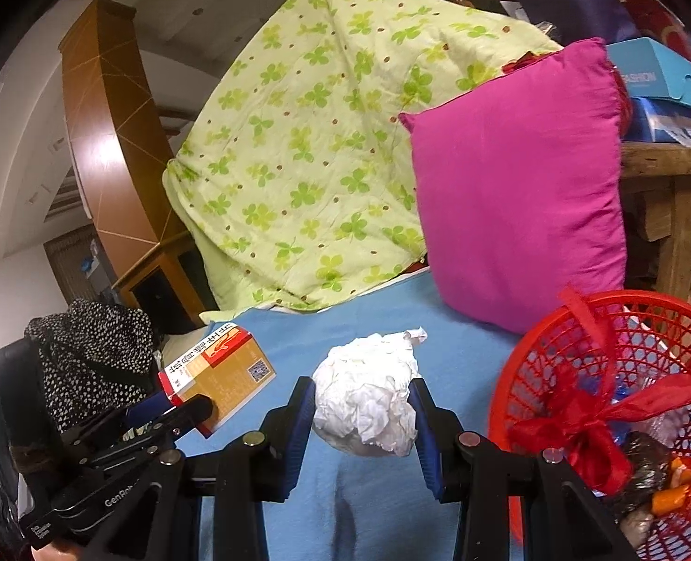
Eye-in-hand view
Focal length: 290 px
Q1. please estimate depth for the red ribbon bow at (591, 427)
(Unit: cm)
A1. about 11.8 centimeters

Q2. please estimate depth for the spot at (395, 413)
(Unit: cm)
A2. about 9.9 centimeters

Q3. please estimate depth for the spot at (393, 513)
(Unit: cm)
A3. about 21.7 centimeters

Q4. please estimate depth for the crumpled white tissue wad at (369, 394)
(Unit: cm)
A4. about 10.2 centimeters

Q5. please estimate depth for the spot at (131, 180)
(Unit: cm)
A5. about 89.4 centimeters

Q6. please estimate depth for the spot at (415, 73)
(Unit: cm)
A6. about 54.3 centimeters

